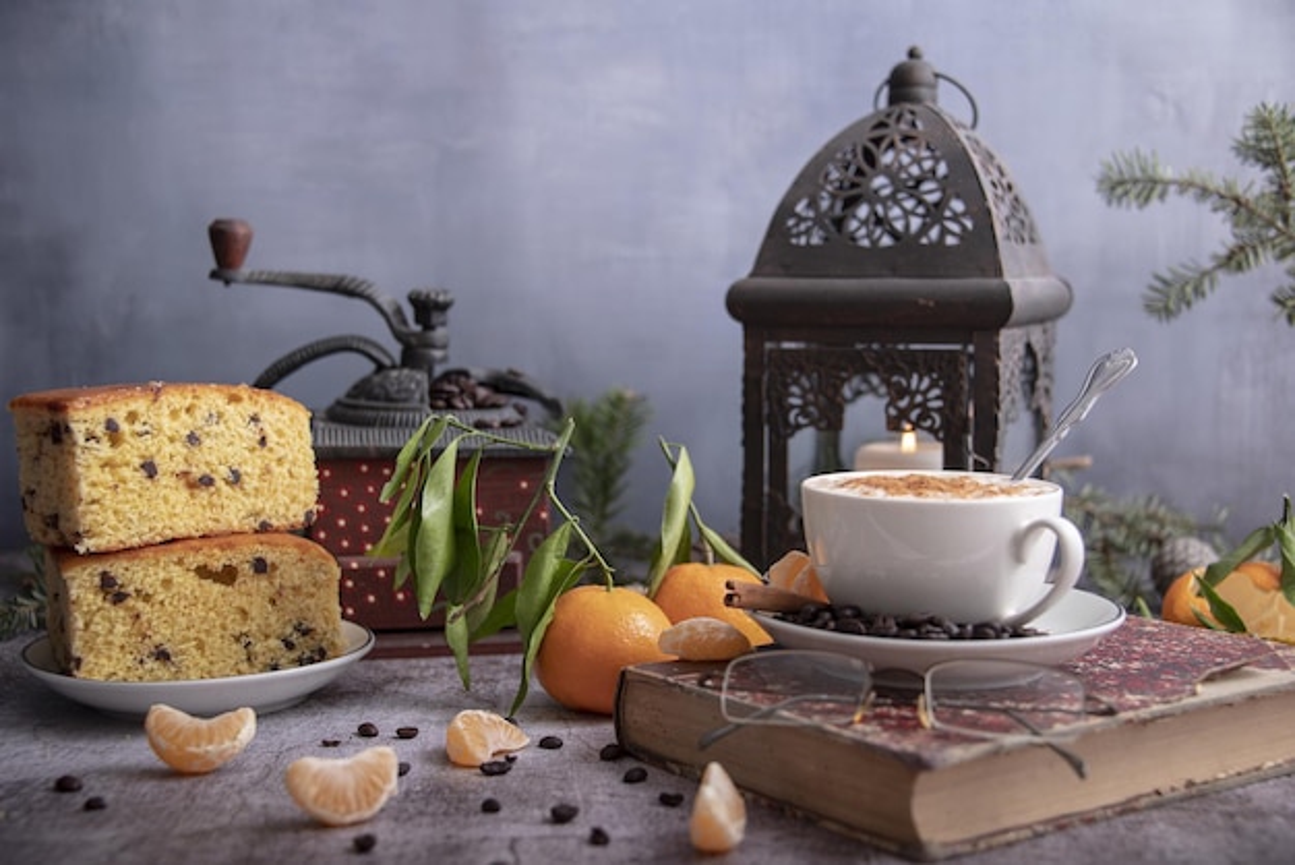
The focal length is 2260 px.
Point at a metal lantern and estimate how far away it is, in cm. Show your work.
Pixel: (892, 301)
Edges: (768, 561), (975, 106)
Size in the image = √((975 - 768)² + (561 - 106)²) = 500 px
Physical size ≈ 24.2 cm
Distance = focal length × physical size / size in the image = 2260 × 24.2 / 500 = 109.4 cm
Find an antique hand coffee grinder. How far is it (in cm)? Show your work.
Pixel: (392, 423)
Edges: (238, 220), (503, 588)
Size in the image = √((503 - 238)² + (588 - 220)²) = 453 px
Physical size ≈ 22.0 cm
Distance = focal length × physical size / size in the image = 2260 × 22.0 / 453 = 109.8 cm
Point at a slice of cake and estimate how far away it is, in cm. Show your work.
Pixel: (162, 462)
Edges: (21, 466), (311, 462)
Size in the image = √((311 - 21)² + (466 - 462)²) = 290 px
Physical size ≈ 12.4 cm
Distance = focal length × physical size / size in the image = 2260 × 12.4 / 290 = 96.6 cm
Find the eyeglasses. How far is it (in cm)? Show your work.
Pixel: (936, 704)
Edges: (720, 688), (1113, 708)
Size in the image = √((1113 - 720)² + (708 - 688)²) = 394 px
Physical size ≈ 14.4 cm
Distance = focal length × physical size / size in the image = 2260 × 14.4 / 394 = 82.6 cm
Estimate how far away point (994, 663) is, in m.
0.821
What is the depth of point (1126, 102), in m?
1.426
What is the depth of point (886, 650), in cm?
82.3
